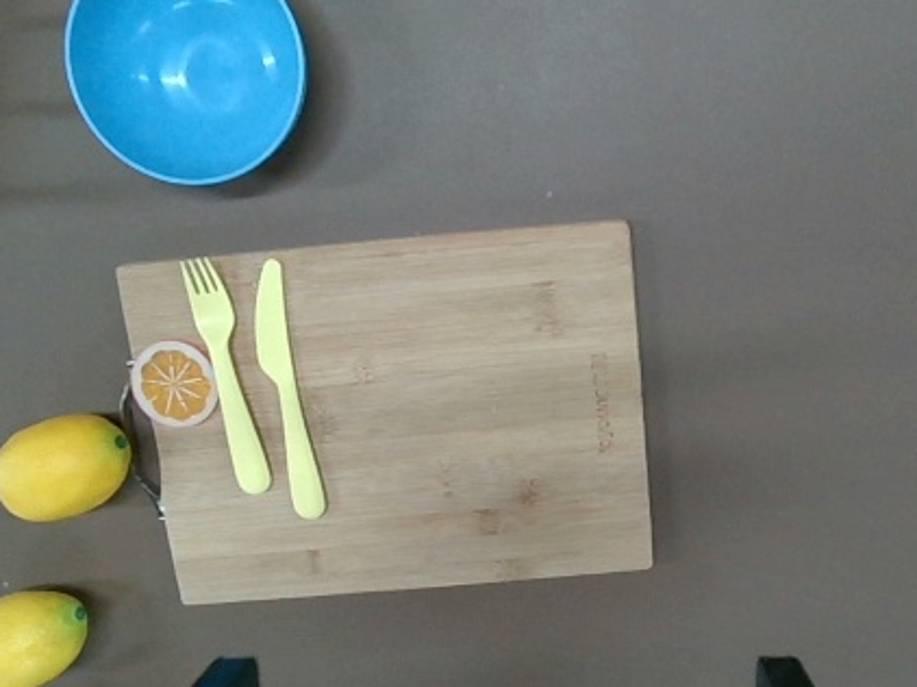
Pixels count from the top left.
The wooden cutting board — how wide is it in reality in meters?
0.325 m
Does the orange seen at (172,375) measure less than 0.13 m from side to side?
yes
